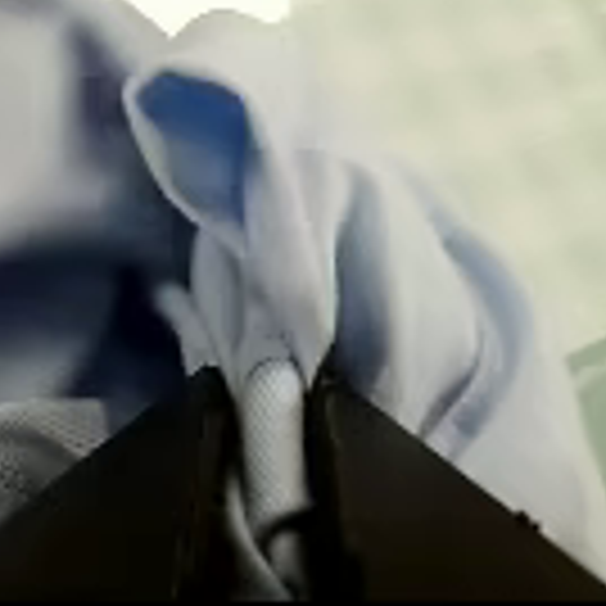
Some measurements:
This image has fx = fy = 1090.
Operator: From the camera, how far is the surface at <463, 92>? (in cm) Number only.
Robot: 82.6
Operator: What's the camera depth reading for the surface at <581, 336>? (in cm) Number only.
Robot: 77.2
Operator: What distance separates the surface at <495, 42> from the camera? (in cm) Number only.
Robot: 87.1
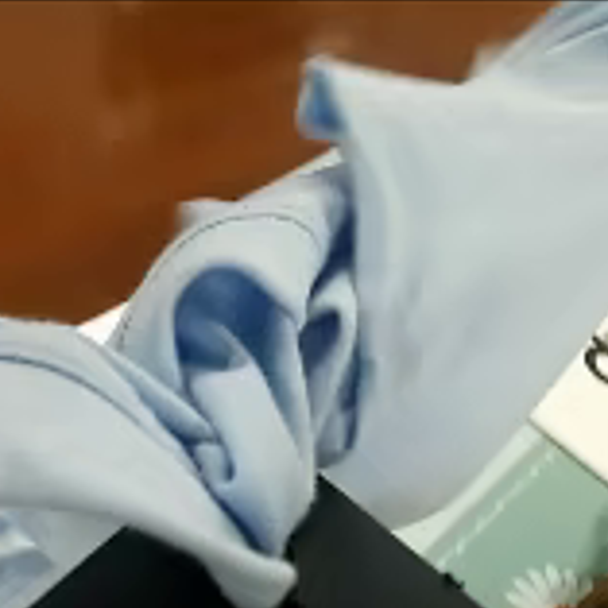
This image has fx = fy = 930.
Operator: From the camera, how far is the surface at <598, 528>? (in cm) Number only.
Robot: 89.9
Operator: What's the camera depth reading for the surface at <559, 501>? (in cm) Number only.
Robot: 91.1
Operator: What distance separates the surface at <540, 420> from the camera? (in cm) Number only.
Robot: 98.9
